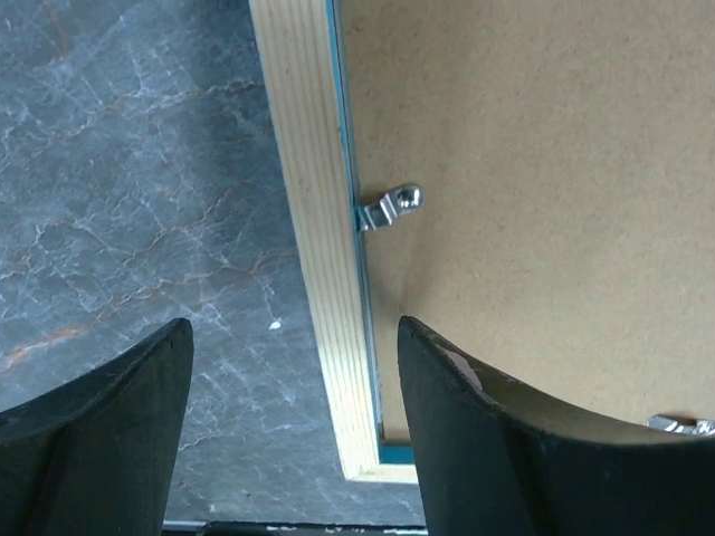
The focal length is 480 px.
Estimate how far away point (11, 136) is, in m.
0.14
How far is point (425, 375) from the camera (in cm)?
11.5
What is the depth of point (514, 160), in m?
0.12
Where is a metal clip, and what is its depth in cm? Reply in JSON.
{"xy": [401, 200], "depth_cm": 13.5}
